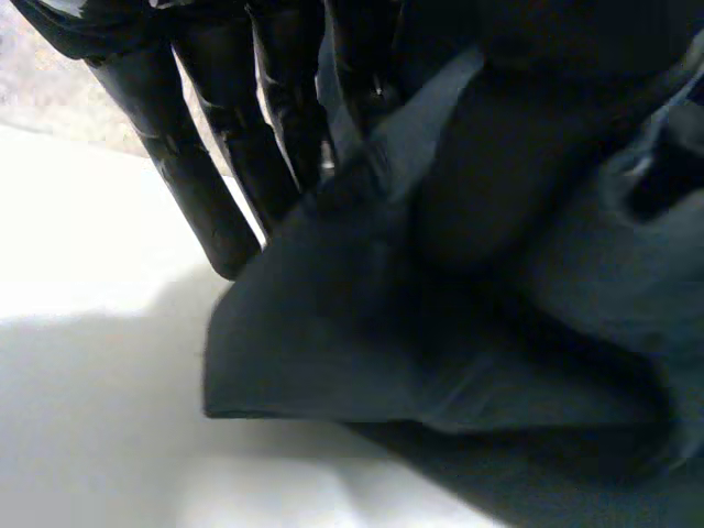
The z-distance from the camera to the spot at pixel column 45, row 112 is 557 mm.
In the real scene, the spot at pixel column 68, row 92 and the spot at pixel column 45, row 112 are separated by 39 mm, point to point.
In camera coordinates, the spot at pixel column 35, row 43 has a depth of 532 mm.
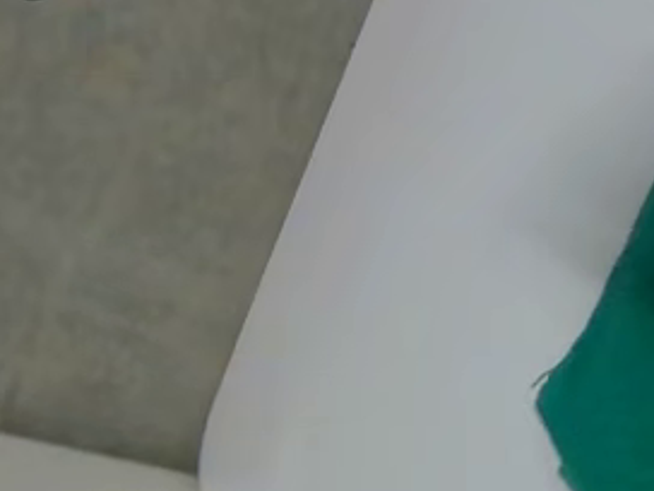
The z-distance from the camera to the spot at pixel column 402, row 330 is 430 mm.
In the real scene, the spot at pixel column 58, row 249 and the spot at pixel column 436, row 239 are separated by 326 mm, point to point.
In camera coordinates, the spot at pixel column 585, row 256 has a depth of 312 mm.
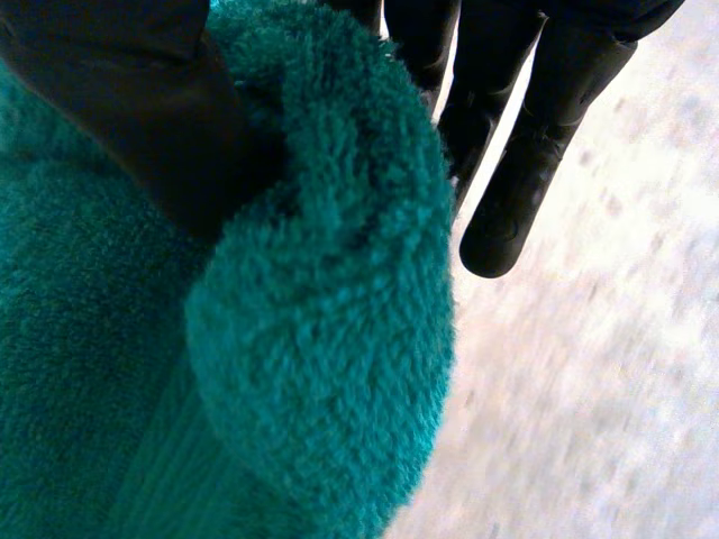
The z-distance from the camera to the spot at pixel column 621, row 111 is 694 mm.
In the real scene, the spot at pixel column 682, row 235 and the spot at pixel column 700, row 353 are separated by 171 mm, point to point.
In camera coordinates, the spot at pixel column 551, row 407 has a depth of 499 mm.
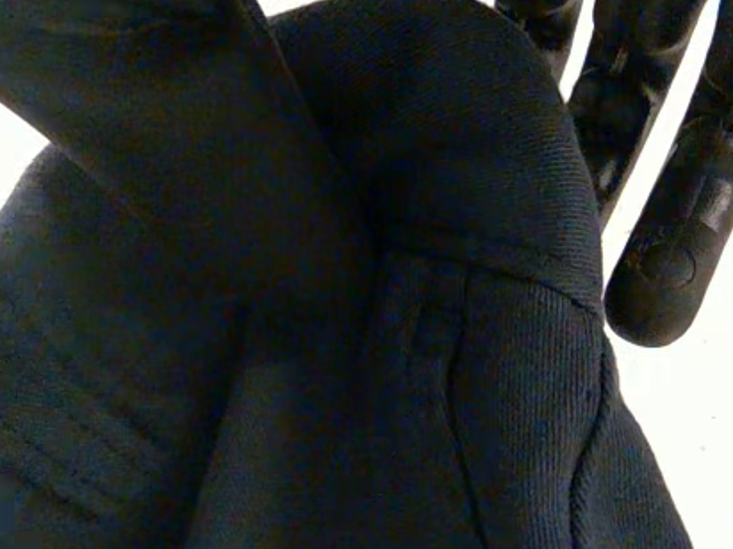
The z-distance from the camera to the spot at pixel column 641, row 375 is 587 mm.
In the real scene, the spot at pixel column 732, row 487 and the spot at pixel column 641, row 375 are separated by 117 mm, point to point.
In camera coordinates, the spot at pixel column 732, row 487 has a depth of 536 mm.
